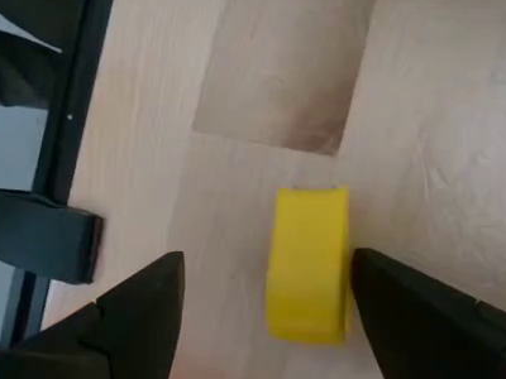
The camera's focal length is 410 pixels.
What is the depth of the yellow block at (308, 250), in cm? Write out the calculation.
Actual size ≈ 3.6 cm
Edge pixels: (308, 190), (308, 342)
Size in pixels = 342 - 190 = 152 px
Distance from the camera = focal length × actual size / size in pixels = 410 × 3.6 / 152 = 9.7 cm
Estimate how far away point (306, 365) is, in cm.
11.1
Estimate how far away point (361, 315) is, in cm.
10.0
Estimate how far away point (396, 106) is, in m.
0.104
